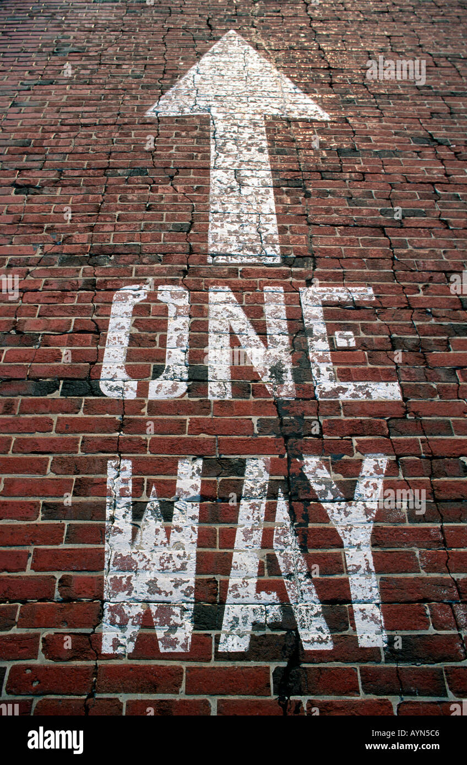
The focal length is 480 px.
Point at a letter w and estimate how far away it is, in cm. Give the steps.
Location: (149, 561)
Edge pixels: (129, 651), (180, 460)
Span in the image = √((180 - 129)² + (651 - 460)²) = 198 px
Physical span ≈ 64.5 cm
Depth = focal length · physical span / span in the image = 480 · 64.5 / 198 = 156.4 cm
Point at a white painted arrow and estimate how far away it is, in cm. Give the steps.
Location: (239, 142)
Edge pixels: (232, 29), (248, 262)
Span in the image = √((248 - 232)² + (262 - 29)²) = 234 px
Physical span ≈ 114.0 cm
Depth = focal length · physical span / span in the image = 480 · 114.0 / 234 = 233.8 cm
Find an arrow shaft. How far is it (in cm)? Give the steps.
Location: (240, 192)
Edge pixels: (235, 115), (245, 262)
Span in the image = √((245 - 235)² + (262 - 115)²) = 147 px
Physical span ≈ 66.7 cm
Depth = focal length · physical span / span in the image = 480 · 66.7 / 147 = 217.8 cm
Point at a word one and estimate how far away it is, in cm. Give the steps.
Location: (249, 339)
Edge pixels: (106, 339), (398, 386)
Span in the image = √((398 - 106)² + (386 - 339)²) = 296 px
Physical span ≈ 114.9 cm
Depth = focal length · physical span / span in the image = 480 · 114.9 / 296 = 186.3 cm
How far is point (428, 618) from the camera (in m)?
1.537
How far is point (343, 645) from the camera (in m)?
1.496
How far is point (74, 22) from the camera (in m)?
2.764
